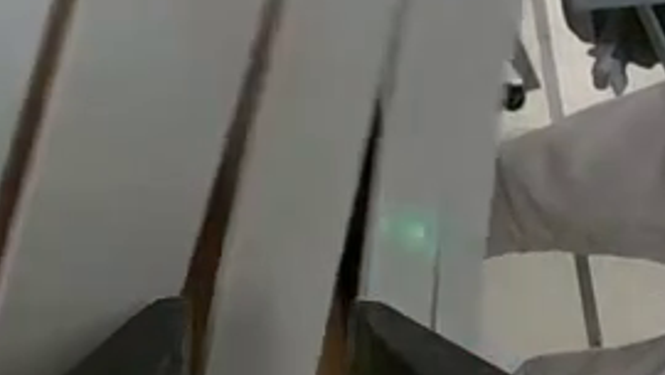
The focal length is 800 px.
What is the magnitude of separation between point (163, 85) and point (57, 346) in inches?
1.57

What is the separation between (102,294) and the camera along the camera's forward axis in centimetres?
10.1

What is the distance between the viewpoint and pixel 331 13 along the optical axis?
14.2 centimetres

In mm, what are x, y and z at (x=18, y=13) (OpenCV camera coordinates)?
(-39, -22, 95)

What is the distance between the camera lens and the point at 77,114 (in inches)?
3.97

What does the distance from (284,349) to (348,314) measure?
1.6 centimetres

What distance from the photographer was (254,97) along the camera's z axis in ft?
0.414

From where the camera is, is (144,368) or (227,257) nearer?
(144,368)

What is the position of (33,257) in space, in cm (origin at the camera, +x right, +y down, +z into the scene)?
(-3.7, 0.9, 9.4)

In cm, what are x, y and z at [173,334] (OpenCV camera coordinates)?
(-1.9, 1.7, 9.1)

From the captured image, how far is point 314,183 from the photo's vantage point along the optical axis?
0.135 metres

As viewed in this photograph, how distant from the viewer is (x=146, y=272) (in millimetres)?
107

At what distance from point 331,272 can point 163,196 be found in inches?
1.45

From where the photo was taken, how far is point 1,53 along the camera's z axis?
0.093 m

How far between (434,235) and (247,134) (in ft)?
0.170

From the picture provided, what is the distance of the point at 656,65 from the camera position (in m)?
1.305

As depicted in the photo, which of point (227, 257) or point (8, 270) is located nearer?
point (8, 270)

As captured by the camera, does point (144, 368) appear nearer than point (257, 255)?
Yes

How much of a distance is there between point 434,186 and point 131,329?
8.4cm

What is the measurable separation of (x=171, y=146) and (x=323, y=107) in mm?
35

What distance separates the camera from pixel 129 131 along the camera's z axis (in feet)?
0.351
